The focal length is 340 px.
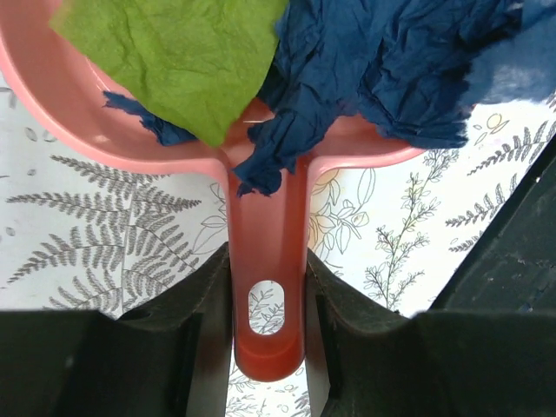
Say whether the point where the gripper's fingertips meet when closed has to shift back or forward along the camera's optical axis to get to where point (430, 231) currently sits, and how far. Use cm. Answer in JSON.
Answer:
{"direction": "forward", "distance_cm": 3.7}

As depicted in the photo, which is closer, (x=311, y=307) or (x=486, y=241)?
(x=311, y=307)

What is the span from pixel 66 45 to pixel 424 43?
0.108 metres

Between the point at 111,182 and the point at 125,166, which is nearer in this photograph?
the point at 125,166

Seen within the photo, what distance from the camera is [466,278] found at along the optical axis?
0.216 meters

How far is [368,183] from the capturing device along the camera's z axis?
0.166 metres

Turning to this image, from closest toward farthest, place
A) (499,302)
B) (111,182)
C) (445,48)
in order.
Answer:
(445,48), (111,182), (499,302)

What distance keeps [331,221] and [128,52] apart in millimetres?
116

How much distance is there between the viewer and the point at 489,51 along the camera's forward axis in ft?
0.264

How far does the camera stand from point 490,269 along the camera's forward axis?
216 mm

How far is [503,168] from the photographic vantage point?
176 millimetres

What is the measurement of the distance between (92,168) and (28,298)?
7.8 centimetres

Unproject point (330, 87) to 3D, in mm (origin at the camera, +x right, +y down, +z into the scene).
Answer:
(16, -34, 93)

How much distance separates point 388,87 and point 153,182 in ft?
0.329

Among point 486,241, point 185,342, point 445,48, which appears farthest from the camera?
point 486,241

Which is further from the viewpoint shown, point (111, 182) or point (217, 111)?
point (111, 182)

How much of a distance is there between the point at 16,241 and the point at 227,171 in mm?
113

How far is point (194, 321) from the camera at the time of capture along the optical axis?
7.5 cm

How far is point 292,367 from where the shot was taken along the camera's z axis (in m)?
0.127

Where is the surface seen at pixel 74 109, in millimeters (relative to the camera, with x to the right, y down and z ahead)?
(-59, -31, 101)

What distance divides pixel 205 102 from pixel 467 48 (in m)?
0.073

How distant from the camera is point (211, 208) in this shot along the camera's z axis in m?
0.158

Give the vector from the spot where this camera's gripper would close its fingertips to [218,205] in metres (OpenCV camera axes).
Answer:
(-0.023, -0.021, 0.008)

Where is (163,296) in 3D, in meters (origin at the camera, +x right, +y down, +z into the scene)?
(-0.028, 0.022, 0.089)

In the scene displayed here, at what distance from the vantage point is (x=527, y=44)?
0.079m

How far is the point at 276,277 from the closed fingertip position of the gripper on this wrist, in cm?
2.9

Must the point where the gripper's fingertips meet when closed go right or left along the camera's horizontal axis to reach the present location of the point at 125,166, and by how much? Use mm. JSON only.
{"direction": "left", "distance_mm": 40}
